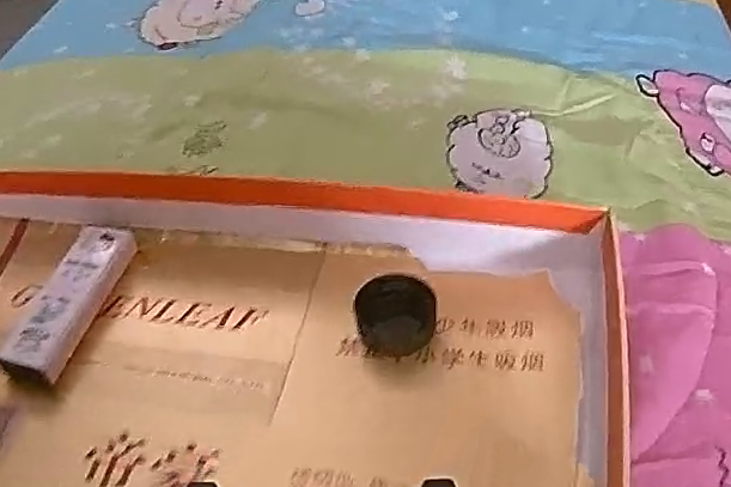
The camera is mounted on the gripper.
Which half of the photo would you search to find the small white rectangular box near (68,322), left or right?
Left.
Which side edge, right or left, could the small white rectangular box near (68,322) reach with the shorter sideways trip?
Left.
